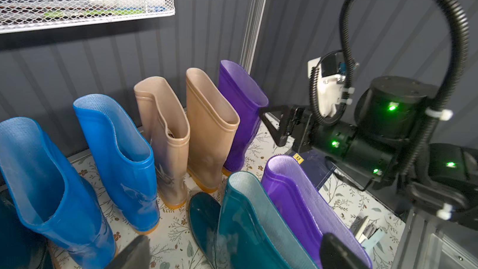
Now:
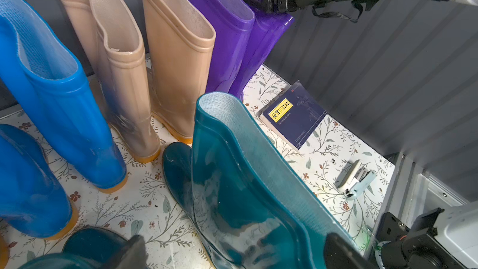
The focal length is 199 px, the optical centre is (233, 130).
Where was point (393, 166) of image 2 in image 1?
[404, 224]
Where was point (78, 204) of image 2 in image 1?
[118, 243]
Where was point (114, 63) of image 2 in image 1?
[170, 144]
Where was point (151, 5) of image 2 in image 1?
[193, 94]
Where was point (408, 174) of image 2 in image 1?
[420, 233]
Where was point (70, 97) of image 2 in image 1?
[142, 170]
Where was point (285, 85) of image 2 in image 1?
hidden
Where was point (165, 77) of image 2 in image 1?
[197, 142]
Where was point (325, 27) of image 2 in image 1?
hidden
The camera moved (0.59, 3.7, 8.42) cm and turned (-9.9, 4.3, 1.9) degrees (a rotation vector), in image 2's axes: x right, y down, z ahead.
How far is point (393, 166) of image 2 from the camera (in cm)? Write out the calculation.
Same point in image 1: (404, 224)
Lens distortion: small, but non-square pixels can throw off triangulation
Estimated depth ≈ 54.7 cm
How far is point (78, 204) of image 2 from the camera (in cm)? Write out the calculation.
Same point in image 1: (118, 243)
Lens distortion: small, but non-square pixels can throw off triangulation
Estimated depth ≈ 35.0 cm
